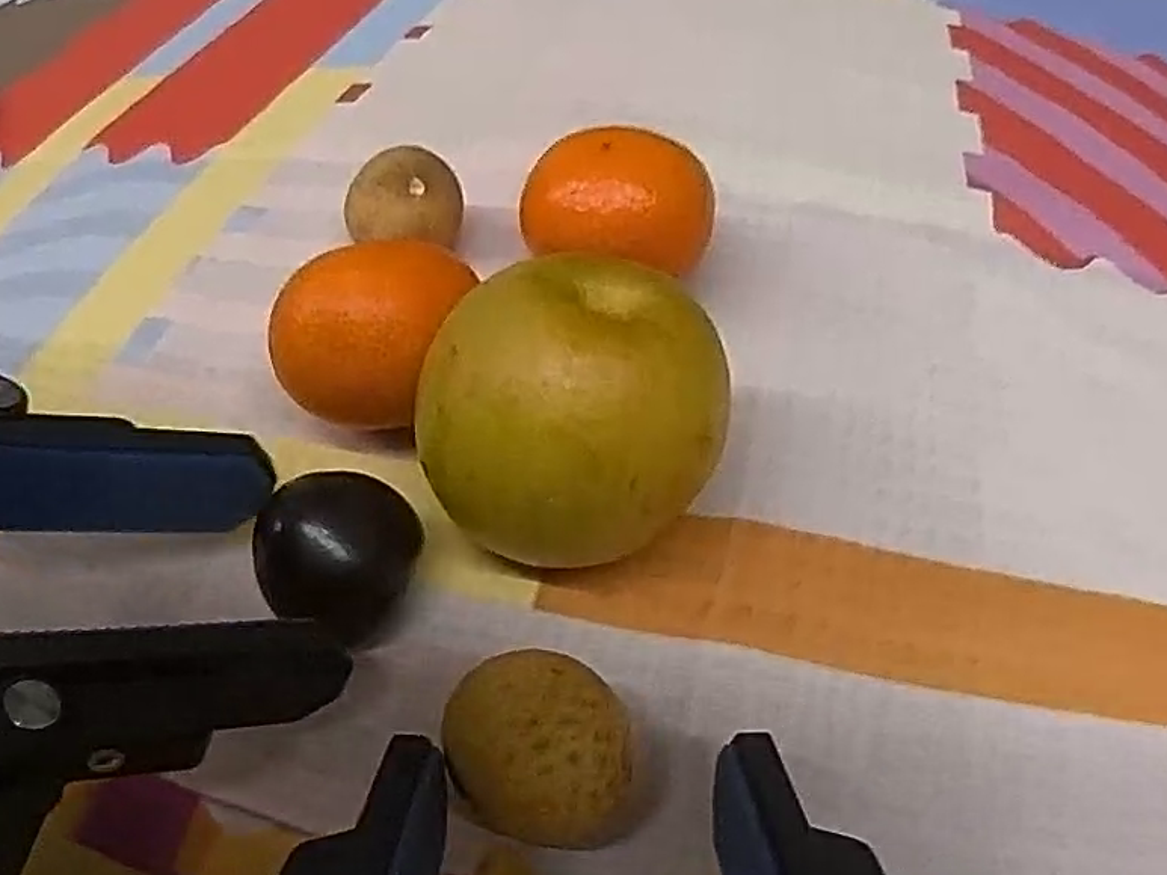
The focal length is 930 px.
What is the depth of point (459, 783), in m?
0.122
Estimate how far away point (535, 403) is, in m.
0.125
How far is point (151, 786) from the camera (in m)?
0.134
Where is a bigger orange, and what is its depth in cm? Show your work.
Location: (358, 319)
Edges: (317, 416), (400, 240)
Apparent span = sqrt((400 - 317)**2 + (416 - 240)**2) = 195 px
True span ~ 3.4 cm
Depth = focal length * true span / apparent span = 930 * 3.4 / 195 = 16.2 cm
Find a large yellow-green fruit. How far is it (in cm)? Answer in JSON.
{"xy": [577, 388], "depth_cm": 12.4}
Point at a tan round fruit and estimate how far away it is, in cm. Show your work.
Location: (535, 735)
Edges: (529, 649), (546, 845)
Apparent span = sqrt((546 - 529)**2 + (845 - 649)**2) = 197 px
True span ~ 2.6 cm
Depth = focal length * true span / apparent span = 930 * 2.6 / 197 = 12.3 cm
